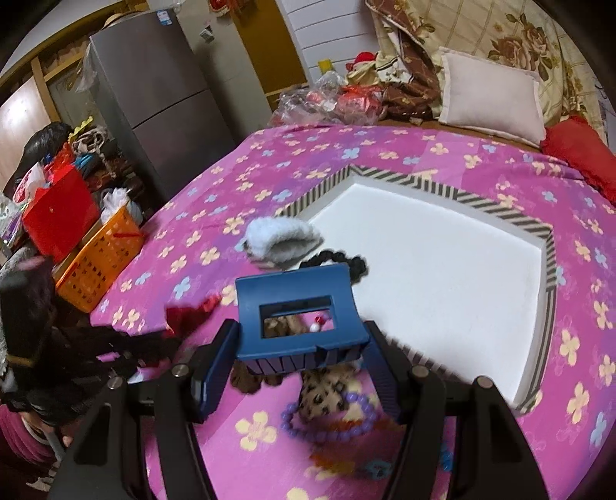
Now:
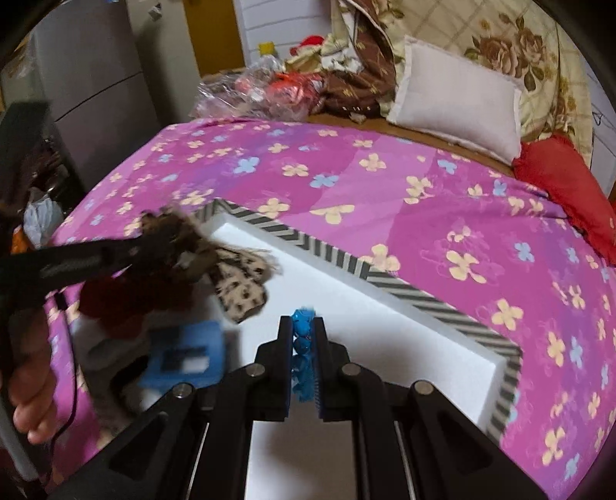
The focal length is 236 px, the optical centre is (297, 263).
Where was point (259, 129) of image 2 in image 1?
[344, 131]
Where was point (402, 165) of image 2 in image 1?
[459, 149]
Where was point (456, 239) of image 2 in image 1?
[502, 188]
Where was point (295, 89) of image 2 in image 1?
[362, 99]
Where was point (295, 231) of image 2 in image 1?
[412, 177]
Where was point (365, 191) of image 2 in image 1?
[440, 165]
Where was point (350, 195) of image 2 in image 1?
[431, 166]
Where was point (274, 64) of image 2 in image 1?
[338, 79]
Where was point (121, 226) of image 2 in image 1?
[248, 197]
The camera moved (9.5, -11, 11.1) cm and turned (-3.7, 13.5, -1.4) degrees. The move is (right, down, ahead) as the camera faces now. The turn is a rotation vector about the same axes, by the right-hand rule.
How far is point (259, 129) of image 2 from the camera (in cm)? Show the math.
Same point in image 1: (344, 131)
Lens distortion: too large to triangulate
Depth by eye: about 48.5 cm
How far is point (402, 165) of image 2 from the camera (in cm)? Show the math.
Same point in image 1: (459, 149)
Lens distortion: too large to triangulate
Depth by eye: about 31.3 cm
